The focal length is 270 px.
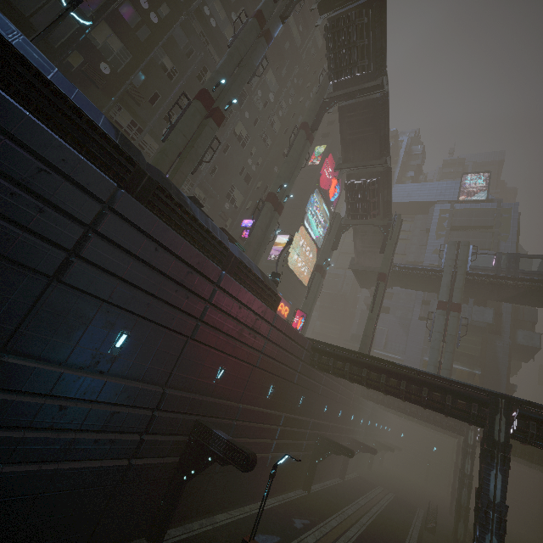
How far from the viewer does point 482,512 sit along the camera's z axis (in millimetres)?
14734

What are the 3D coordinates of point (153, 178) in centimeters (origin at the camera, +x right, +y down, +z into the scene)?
(-471, -370, 1081)

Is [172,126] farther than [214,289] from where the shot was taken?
Yes

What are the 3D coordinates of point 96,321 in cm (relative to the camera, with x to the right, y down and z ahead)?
(-608, 175, 942)

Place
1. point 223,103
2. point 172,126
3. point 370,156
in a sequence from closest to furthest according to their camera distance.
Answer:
point 172,126, point 223,103, point 370,156

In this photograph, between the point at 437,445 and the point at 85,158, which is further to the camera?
the point at 437,445

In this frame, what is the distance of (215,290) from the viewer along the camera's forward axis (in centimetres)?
1357

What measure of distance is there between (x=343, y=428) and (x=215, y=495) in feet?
74.2

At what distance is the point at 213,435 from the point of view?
496 inches

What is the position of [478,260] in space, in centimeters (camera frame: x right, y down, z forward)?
(3063, -170, 4025)

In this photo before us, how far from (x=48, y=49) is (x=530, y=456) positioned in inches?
2030

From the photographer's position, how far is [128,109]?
2036 centimetres

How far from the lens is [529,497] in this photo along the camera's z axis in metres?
51.0

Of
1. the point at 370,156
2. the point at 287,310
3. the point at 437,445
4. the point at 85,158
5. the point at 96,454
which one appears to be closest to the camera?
the point at 85,158

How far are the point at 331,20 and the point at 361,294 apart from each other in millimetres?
50459

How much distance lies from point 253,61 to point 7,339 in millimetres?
22018

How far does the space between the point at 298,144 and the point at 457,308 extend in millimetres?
23788

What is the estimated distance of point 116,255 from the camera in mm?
9508

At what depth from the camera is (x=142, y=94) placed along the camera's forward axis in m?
20.5

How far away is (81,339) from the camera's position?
9.10 m

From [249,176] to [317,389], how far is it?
940 inches

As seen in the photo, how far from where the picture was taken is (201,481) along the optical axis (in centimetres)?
1458

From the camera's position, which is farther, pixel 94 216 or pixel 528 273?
pixel 528 273
